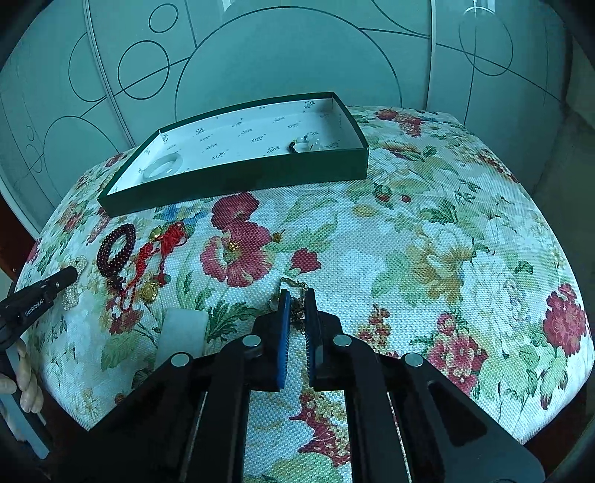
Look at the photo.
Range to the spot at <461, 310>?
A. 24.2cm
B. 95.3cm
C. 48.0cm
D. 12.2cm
D
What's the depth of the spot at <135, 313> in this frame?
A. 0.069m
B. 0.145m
B
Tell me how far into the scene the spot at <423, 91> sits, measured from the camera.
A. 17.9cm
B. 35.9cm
B
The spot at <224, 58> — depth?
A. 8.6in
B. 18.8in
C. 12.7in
C
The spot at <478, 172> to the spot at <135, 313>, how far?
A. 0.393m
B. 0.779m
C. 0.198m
A
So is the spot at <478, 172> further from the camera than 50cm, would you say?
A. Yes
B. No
B
